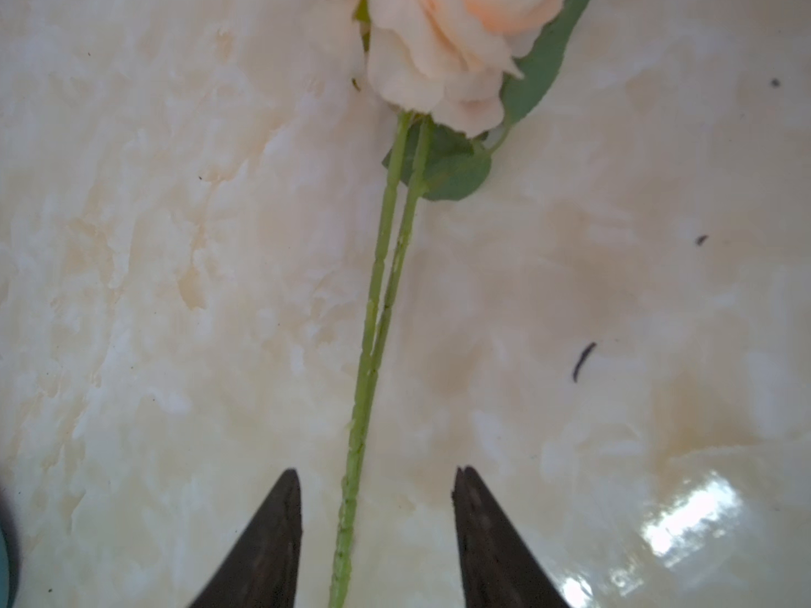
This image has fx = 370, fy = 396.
Is the gripper lined up with the green stem near (362, 400) to within 5cm? Answer: yes
how much left or right till im lined up with the cream rose
Round it. Answer: Maybe 2cm right.
How far should I advance the hand so its fingertips are level with the green stem near (362, 400)? Round it. Answer: I'd say 5cm.
